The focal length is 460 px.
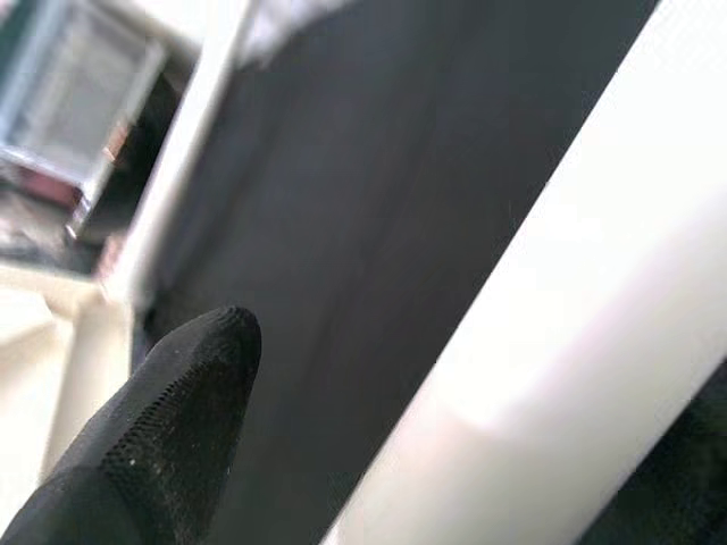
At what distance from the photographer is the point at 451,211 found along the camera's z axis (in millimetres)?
216

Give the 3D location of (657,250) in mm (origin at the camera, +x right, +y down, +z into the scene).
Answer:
(38, -2, 60)

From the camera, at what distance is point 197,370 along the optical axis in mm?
70

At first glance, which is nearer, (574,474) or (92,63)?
(574,474)

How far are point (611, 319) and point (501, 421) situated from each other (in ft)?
0.067

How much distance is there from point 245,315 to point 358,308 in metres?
0.139

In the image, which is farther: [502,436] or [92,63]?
[92,63]

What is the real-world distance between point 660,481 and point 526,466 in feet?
0.055

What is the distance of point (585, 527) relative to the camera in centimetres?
6.1

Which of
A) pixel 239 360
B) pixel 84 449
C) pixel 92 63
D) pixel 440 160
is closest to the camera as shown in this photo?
pixel 84 449

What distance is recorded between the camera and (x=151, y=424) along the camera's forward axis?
6.1 centimetres

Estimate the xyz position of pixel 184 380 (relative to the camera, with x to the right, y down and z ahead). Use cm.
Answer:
(-2.6, 1.7, 6.7)

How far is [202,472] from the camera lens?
6.9 cm

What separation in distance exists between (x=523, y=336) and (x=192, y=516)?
5.3 centimetres

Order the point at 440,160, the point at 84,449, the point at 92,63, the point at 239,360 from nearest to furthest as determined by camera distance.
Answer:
the point at 84,449 → the point at 239,360 → the point at 440,160 → the point at 92,63

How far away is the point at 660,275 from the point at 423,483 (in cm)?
4.4

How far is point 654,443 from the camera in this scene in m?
0.061

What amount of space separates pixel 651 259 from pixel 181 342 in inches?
2.80

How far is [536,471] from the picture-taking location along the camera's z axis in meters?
0.064

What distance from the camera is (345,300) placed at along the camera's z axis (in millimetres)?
242

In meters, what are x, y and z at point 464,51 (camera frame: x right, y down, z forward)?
(0.056, -0.119, 0.257)

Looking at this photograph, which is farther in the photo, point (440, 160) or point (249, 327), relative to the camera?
point (440, 160)

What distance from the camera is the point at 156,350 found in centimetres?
7.9
